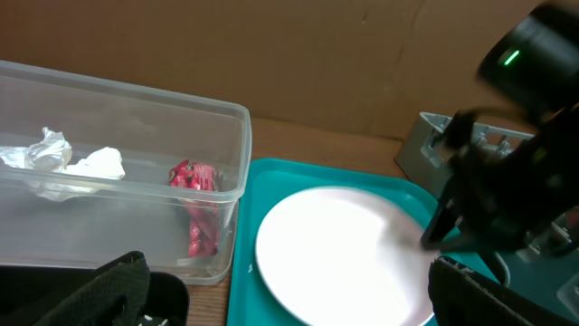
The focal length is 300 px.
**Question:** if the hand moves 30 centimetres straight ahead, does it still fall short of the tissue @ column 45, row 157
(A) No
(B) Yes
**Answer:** (A) No

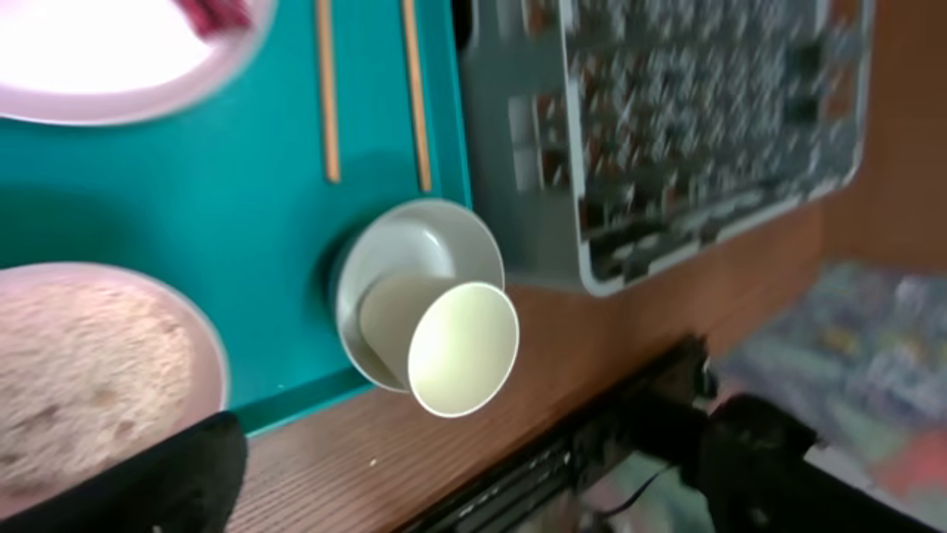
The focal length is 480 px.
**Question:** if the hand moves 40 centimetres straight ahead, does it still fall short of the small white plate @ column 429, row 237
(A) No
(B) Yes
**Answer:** (A) No

